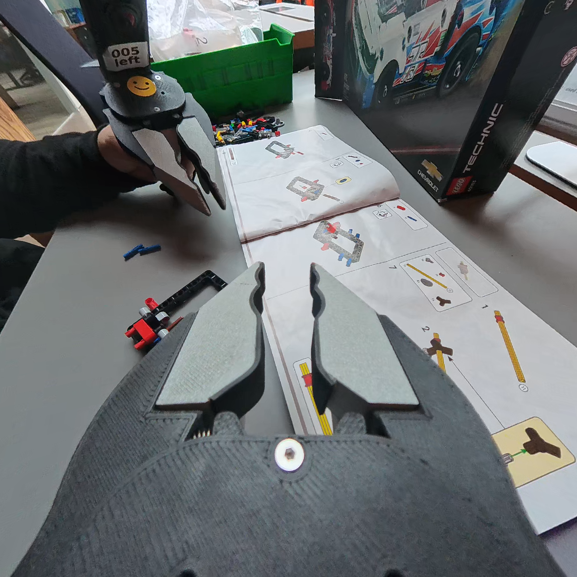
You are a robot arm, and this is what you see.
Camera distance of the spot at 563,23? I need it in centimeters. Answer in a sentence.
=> The spot at 563,23 has a depth from the camera of 16.7 cm.
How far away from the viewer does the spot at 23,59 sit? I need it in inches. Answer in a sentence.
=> The depth of the spot at 23,59 is 146.3 in.
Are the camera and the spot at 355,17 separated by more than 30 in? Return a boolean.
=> false
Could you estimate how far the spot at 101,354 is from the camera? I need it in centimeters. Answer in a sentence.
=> The spot at 101,354 sits 20.5 cm from the camera.
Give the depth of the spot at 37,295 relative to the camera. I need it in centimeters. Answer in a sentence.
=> The spot at 37,295 sits 25.8 cm from the camera.
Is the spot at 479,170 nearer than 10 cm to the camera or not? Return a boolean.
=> false
